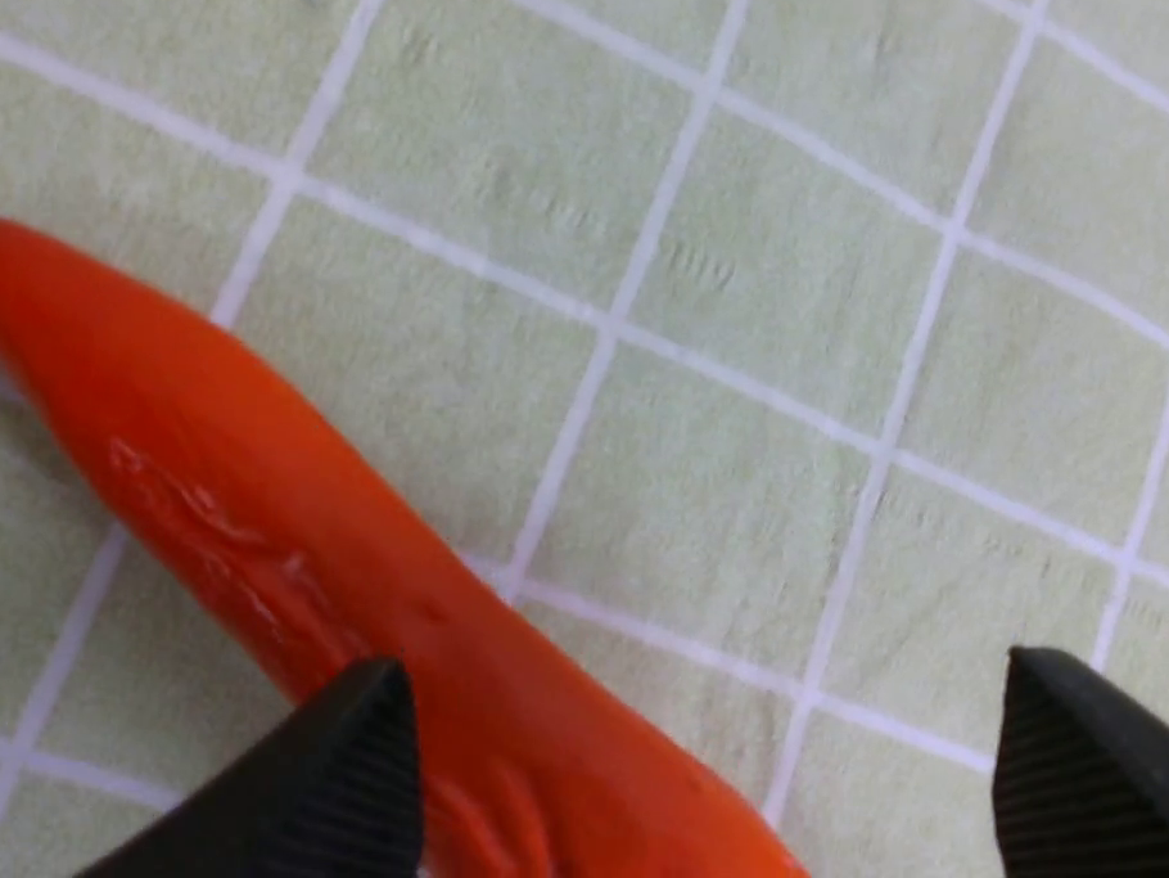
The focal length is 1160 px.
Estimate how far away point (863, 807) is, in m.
0.171
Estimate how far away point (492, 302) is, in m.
0.161
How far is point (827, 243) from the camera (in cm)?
17.9
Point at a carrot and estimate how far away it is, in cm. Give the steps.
Position in the image: (564, 789)
Endpoints: (265, 670), (411, 510)
Size in pixels = sqrt((411 - 265)^2 + (670 - 510)^2) = 217 px
Physical size: about 2.5 cm
Depth = focal length * physical size / size in pixels = 1160 * 2.5 / 217 = 13.4 cm
